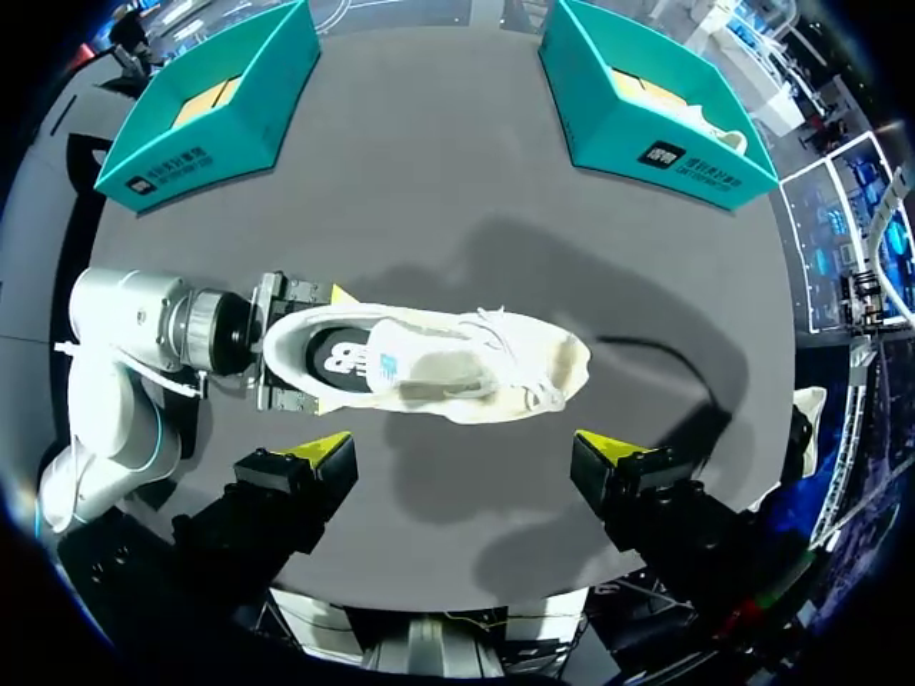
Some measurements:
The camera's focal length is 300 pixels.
Pulling the teal shoebox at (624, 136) toward the side edge of the photo it's farthest from: left or right?
Left
If sunlight bounced off a mirror at the teal shoebox and landed on the shoe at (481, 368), which way in the frame would the reflected light travel, left or right?
Left
